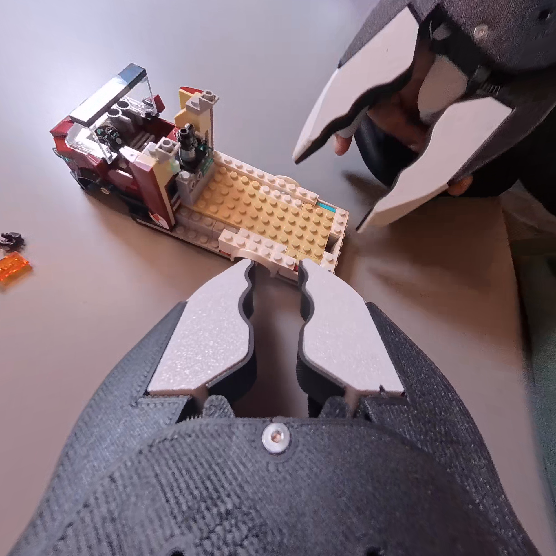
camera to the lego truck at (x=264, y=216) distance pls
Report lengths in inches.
6.1
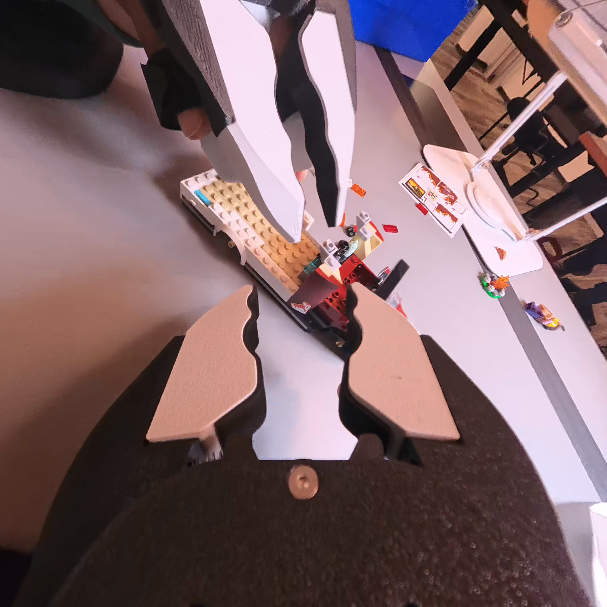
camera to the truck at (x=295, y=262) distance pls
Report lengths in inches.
7.2
